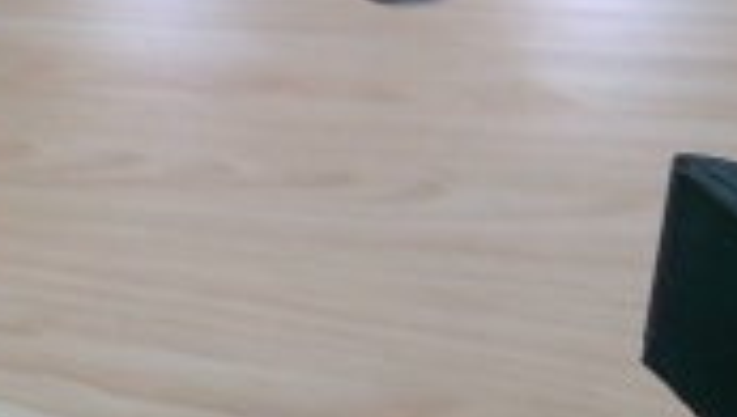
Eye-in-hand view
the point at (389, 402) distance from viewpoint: 275 millimeters.
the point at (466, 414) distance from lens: 272 millimeters.
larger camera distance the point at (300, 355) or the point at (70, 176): The point at (70, 176).
